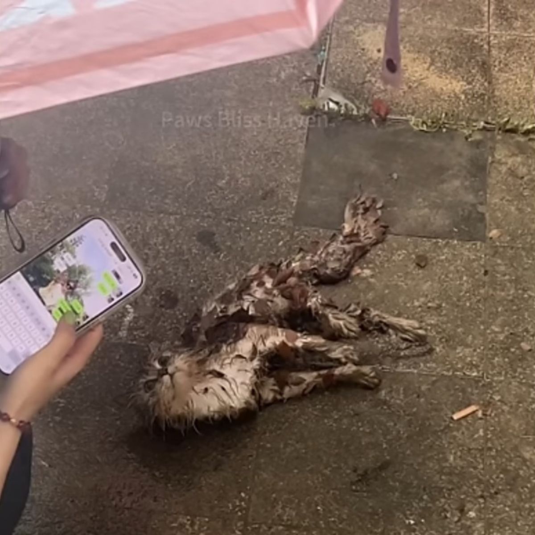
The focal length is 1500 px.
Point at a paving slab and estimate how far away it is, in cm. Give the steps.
Pixel: (398, 179)
Opposite edges: (305, 166), (484, 190)
Size in the image = sqrt((484 - 305)**2 + (190 - 166)**2) = 181 px
Real size ~ 37.0 cm
Distance = focal length * real size / size in the image = 1500 * 37.0 / 181 = 306.6 cm
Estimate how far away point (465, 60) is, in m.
3.275
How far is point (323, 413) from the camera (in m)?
2.726
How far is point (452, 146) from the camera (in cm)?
310.4
